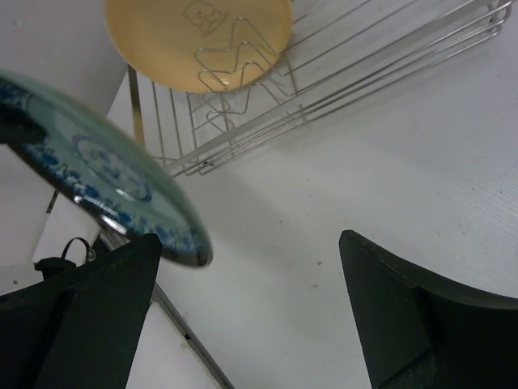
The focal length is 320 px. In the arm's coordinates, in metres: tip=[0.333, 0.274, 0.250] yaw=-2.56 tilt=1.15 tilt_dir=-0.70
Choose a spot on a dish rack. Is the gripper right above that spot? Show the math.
Dish rack: at (353, 48)
Spot straight below the gripper: (374, 247)
Gap right in the picture ≈ -0.001 m
Gap up in the picture ≈ 0.224 m
Picture right, in the arm's axes = (cos(yaw), sin(yaw)) = (cos(-2.56), sin(-2.56)) = (-0.836, -0.549)
Picture up, in the arm's axes = (-sin(yaw), cos(yaw)) = (0.549, -0.836)
Move = gap right * picture right + gap up * picture up = -0.001 * (-0.836, -0.549) + 0.224 * (0.549, -0.836) = (0.124, -0.187) m
Goal = tip + move = (0.333, 0.274) + (0.124, -0.187) = (0.457, 0.087) m
Length of the move = sqrt(0.124^2 + (-0.187)^2) = 0.224 m
Lined up (within 0.02 m)? 0.224 >= 0.02, so no
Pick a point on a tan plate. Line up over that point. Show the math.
Tan plate: at (159, 36)
Spot straight below the gripper: (374, 247)
Gap right in the picture ≈ -0.187 m
Gap up in the picture ≈ 0.243 m
Picture right, in the arm's axes = (cos(yaw), sin(yaw)) = (cos(-2.56), sin(-2.56)) = (-0.836, -0.549)
Picture up, in the arm's axes = (-sin(yaw), cos(yaw)) = (0.549, -0.836)
Move = gap right * picture right + gap up * picture up = -0.187 * (-0.836, -0.549) + 0.243 * (0.549, -0.836) = (0.290, -0.100) m
Goal = tip + move = (0.333, 0.274) + (0.290, -0.100) = (0.623, 0.174) m
Length of the move = sqrt(0.290^2 + (-0.100)^2) = 0.307 m
Lined up before the move (within 0.02 m)? 0.307 >= 0.02, so no
